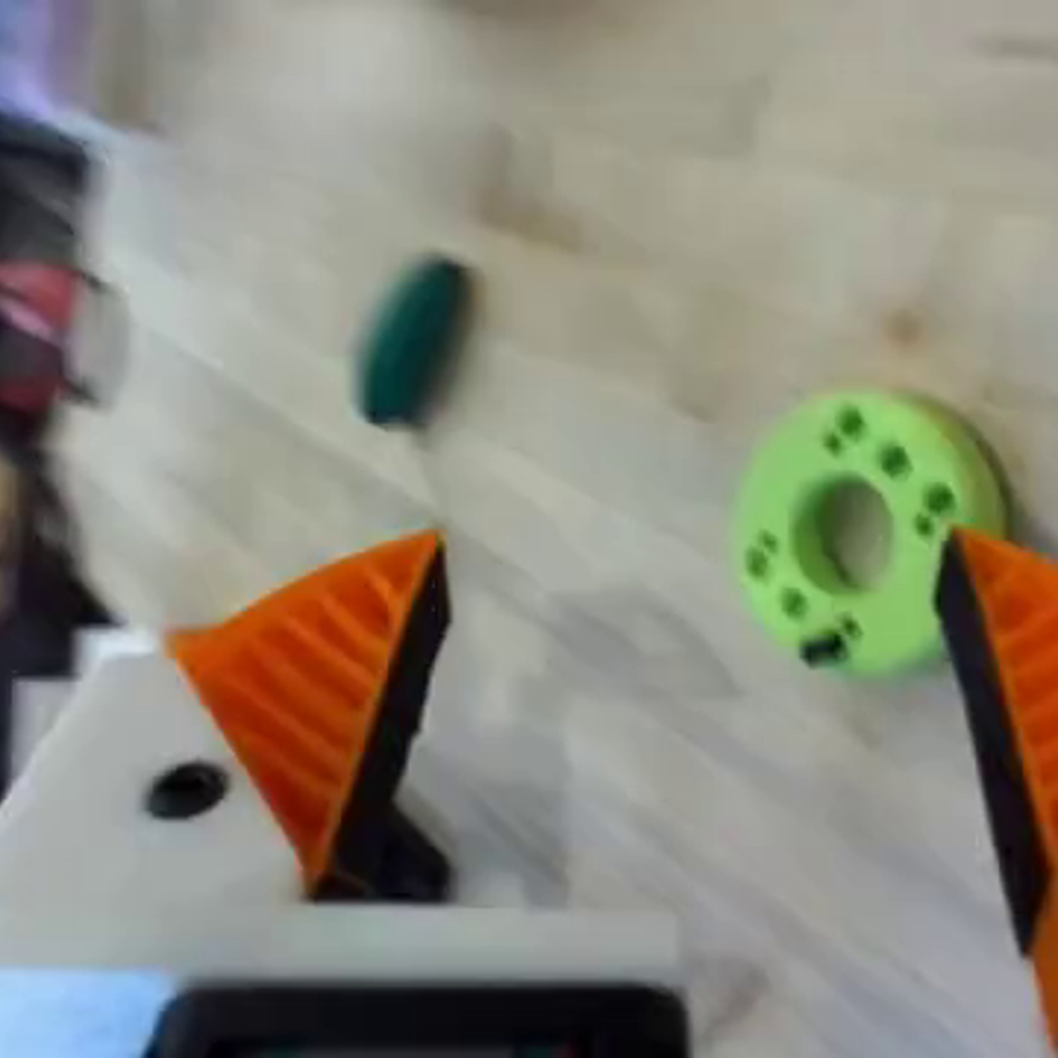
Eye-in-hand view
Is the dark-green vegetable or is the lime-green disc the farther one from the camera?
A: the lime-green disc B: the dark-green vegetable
B
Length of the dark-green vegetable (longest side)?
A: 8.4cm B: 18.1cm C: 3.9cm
A
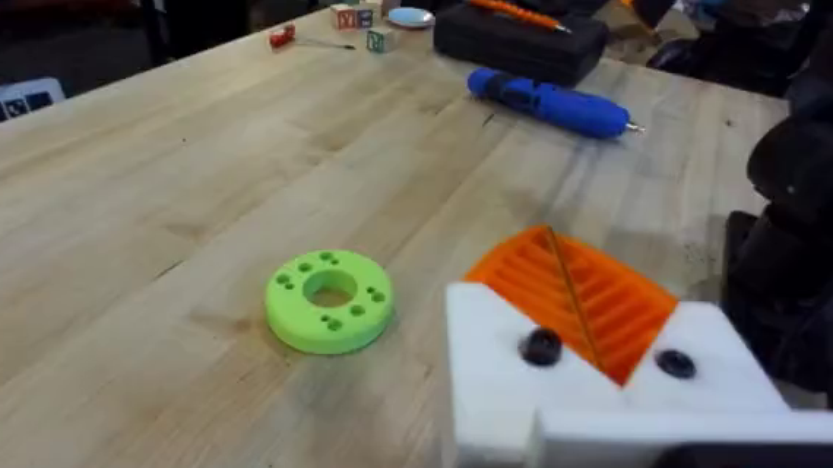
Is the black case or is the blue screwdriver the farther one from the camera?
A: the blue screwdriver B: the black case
B
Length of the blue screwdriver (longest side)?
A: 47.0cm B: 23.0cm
B
